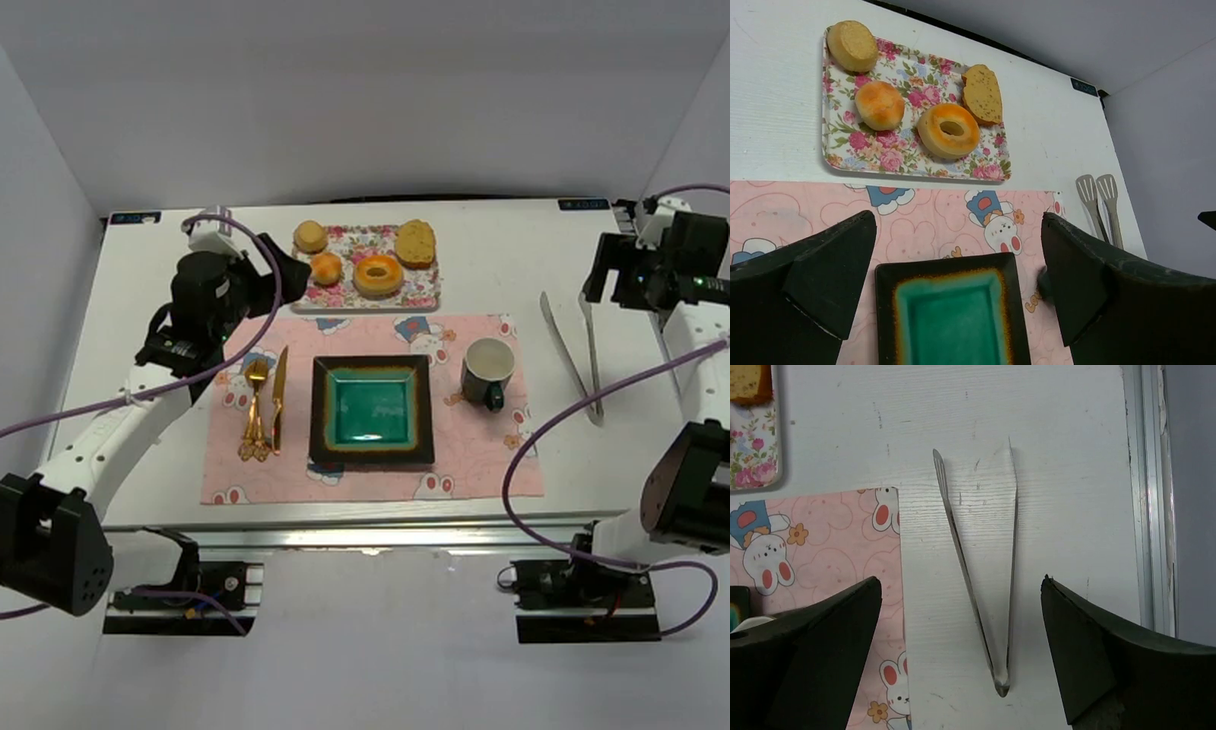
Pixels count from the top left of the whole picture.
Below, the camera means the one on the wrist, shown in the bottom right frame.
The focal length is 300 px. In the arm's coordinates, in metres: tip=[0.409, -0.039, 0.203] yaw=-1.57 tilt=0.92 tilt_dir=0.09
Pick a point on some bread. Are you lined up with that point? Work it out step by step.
Bread: pixel (749, 383)
Where the gripper would land if lowered straight down: (987, 572)
Error right in the picture: about -0.272 m
Error up in the picture: about 0.212 m
Picture right, in the arm's axes = (cos(yaw), sin(yaw)) = (cos(-1.57), sin(-1.57)) = (0.001, -1.000)
Picture up, in the arm's axes = (-sin(yaw), cos(yaw)) = (1.000, 0.001)
Move = error right * picture right + error up * picture up = -0.272 * (0.001, -1.000) + 0.212 * (1.000, 0.001) = (0.212, 0.272) m
New position = tip + move = (0.409, -0.039) + (0.212, 0.272) = (0.621, 0.233) m
Distance to move = sqrt(0.212^2 + 0.272^2) = 0.345 m
Lined up (within 0.02 m)? 0.345 >= 0.02, so no
